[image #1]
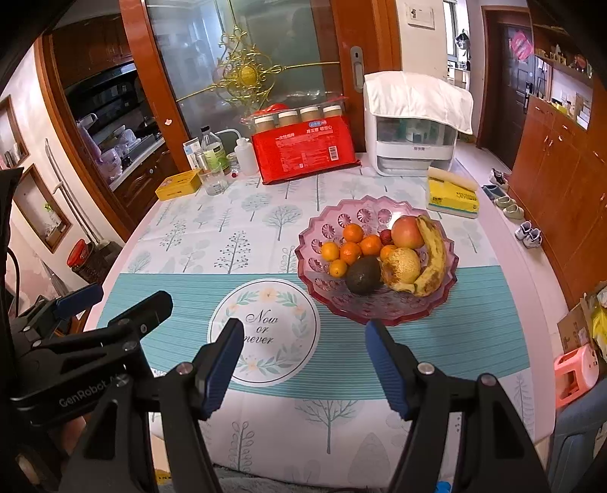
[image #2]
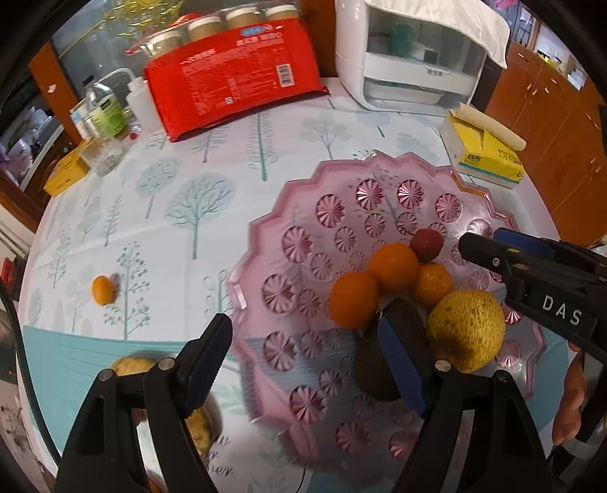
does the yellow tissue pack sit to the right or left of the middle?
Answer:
Right
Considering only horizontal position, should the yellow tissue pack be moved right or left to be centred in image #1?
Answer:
Right
